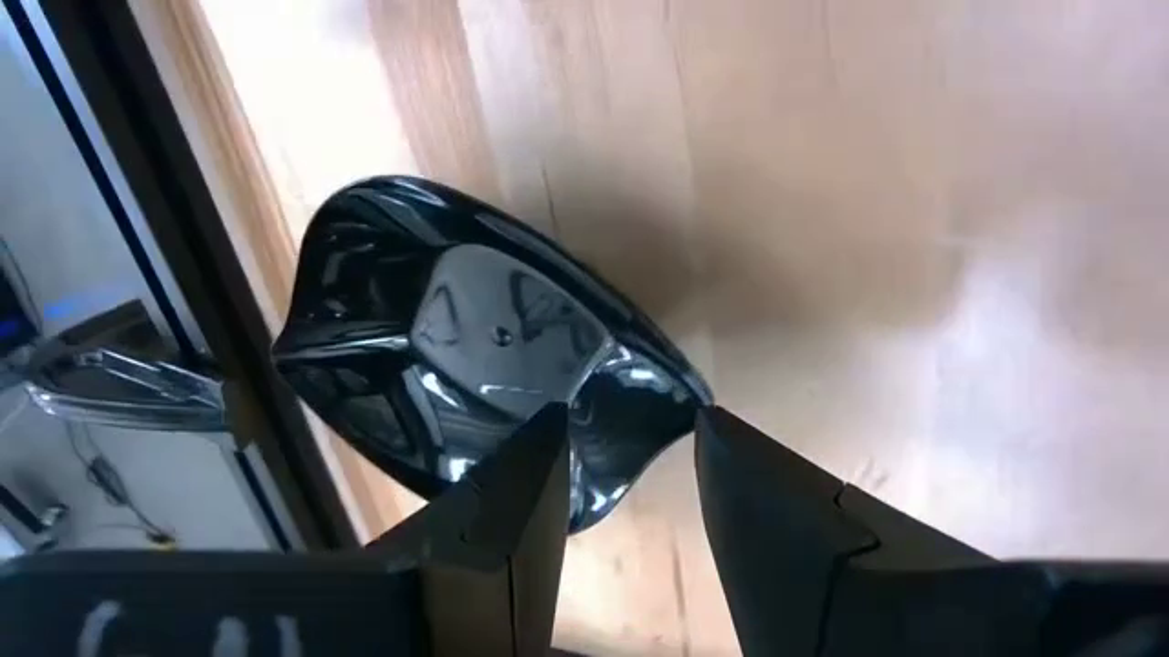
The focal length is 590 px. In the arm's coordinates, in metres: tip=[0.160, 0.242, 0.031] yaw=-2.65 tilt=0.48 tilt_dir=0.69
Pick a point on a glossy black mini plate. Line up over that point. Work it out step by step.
Glossy black mini plate: pixel (457, 382)
Spot straight below the gripper: (654, 421)
Offset right in the image ~ -0.043 m
Offset up in the image ~ 0.000 m
Image right, in the arm's axes = (cos(yaw), sin(yaw)) = (cos(-2.65), sin(-2.65)) = (-0.882, -0.472)
Image up, in the arm's axes = (-sin(yaw), cos(yaw)) = (0.472, -0.882)
Move = offset right * image right + offset up * image up = -0.043 * (-0.882, -0.472) + 0.000 * (0.472, -0.882) = (0.038, 0.020) m
New position = tip + move = (0.160, 0.242) + (0.038, 0.020) = (0.198, 0.262) m
Length of the move = sqrt(0.038**2 + 0.020**2) = 0.043 m
Lined up already (within 0.02 m)? 0.043 >= 0.02, so no
